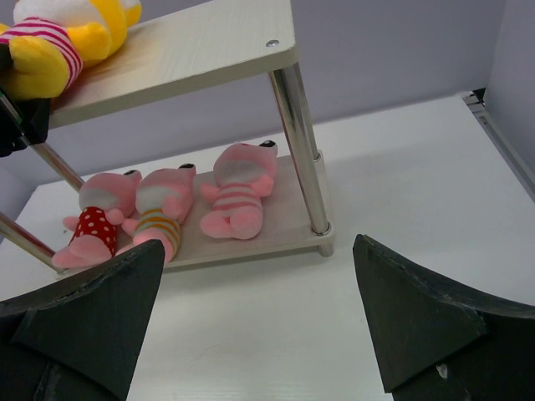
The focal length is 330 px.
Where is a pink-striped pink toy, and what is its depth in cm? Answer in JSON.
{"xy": [246, 167], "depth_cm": 50.7}
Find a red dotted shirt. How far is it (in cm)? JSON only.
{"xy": [94, 225], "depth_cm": 53.2}
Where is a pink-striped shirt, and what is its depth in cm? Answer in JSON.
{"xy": [32, 27], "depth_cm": 30.9}
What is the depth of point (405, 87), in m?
0.702
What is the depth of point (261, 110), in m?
0.747
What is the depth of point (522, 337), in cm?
5.0
